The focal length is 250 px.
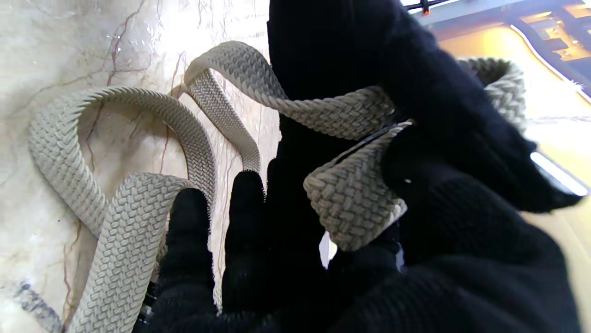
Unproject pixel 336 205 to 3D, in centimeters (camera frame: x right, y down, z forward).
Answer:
(1.5, 1.4, 9.3)

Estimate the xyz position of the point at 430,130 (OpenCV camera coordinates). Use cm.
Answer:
(4.2, -1.1, 7.8)

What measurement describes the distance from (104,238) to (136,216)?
2.1 cm

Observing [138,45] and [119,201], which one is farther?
[138,45]

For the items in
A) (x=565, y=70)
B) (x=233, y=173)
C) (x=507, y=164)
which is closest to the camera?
(x=507, y=164)

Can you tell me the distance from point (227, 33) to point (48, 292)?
0.369m

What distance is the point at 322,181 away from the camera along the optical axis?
0.093 meters

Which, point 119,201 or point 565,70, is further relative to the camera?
point 565,70

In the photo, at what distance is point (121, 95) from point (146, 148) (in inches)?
2.40

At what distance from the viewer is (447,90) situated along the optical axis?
75mm

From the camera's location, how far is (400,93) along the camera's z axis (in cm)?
8.8

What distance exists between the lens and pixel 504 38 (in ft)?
2.319

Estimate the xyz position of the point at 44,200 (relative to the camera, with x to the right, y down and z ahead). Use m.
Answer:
(-0.143, 0.019, 0.141)

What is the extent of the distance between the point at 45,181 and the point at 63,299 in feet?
0.231

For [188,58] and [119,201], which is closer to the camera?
[119,201]

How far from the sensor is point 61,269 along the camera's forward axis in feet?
0.482

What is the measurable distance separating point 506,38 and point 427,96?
2.971 feet

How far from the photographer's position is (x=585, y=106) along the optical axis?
1.617 feet

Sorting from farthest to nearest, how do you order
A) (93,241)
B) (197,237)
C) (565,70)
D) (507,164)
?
(565,70) > (93,241) > (197,237) > (507,164)

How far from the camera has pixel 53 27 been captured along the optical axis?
5.95 inches

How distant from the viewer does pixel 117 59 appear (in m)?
0.194

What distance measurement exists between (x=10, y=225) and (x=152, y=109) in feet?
0.399

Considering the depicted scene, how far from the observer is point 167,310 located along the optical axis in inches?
3.22
